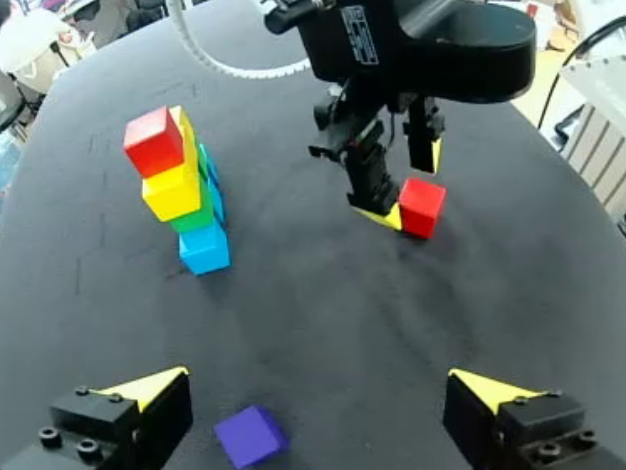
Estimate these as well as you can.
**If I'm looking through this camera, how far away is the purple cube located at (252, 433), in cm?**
17.8

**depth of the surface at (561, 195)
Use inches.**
10.6

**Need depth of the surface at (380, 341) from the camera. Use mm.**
227

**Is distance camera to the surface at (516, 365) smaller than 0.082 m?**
No

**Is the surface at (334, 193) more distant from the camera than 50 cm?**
No

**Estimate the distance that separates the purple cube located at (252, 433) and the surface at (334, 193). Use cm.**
19.9

